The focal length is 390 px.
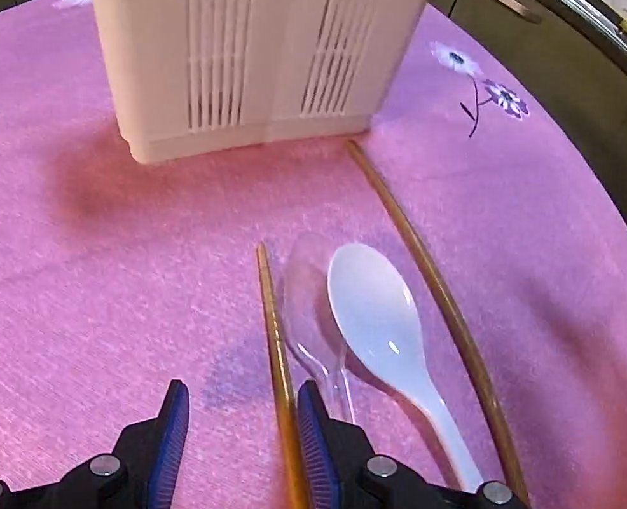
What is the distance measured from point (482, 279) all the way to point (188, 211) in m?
0.147

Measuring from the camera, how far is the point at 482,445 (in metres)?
0.144

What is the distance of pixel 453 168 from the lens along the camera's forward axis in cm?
22.6

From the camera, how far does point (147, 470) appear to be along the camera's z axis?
6.9 cm

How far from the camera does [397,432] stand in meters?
0.139

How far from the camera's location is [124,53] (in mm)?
118

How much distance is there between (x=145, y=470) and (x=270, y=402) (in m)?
0.069

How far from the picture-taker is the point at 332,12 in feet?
0.445

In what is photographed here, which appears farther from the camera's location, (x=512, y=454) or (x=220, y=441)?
(x=512, y=454)

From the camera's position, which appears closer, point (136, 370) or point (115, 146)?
point (136, 370)

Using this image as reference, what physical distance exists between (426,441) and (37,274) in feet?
0.576

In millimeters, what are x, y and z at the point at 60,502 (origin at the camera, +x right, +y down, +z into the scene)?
(-47, 47, 52)

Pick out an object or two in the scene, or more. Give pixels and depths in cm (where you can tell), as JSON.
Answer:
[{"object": "white spoon", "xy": [384, 326], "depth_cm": 15.0}, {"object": "clear plastic spoon", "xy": [308, 313]}, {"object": "white slotted utensil holder", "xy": [257, 8], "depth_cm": 12.3}]

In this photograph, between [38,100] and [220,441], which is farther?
[38,100]

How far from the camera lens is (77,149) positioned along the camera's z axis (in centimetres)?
17.2

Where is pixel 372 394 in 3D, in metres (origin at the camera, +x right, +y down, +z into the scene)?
(0.024, 0.053, 0.144)

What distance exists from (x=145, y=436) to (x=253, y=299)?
7.8cm

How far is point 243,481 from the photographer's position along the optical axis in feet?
0.384
